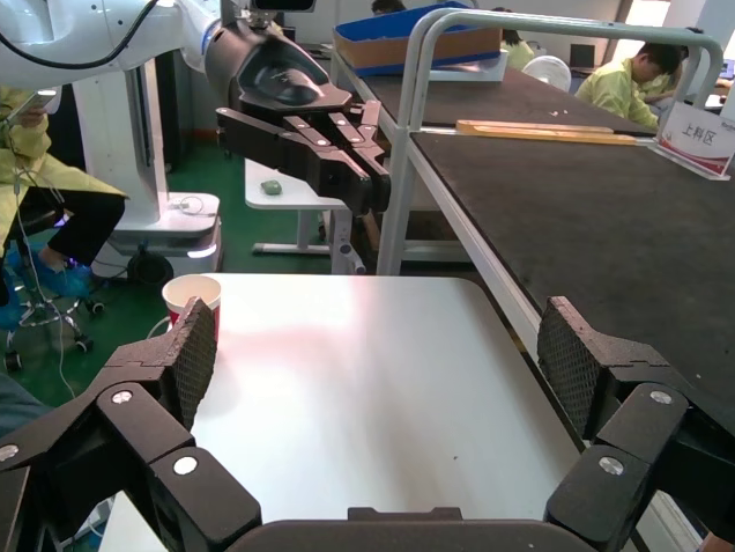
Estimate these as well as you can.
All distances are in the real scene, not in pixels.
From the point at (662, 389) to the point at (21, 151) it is one hundred ninety-three centimetres.
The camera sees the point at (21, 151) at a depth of one hundred fifty-seven centimetres.
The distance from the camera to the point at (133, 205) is two hundred thirteen centimetres.
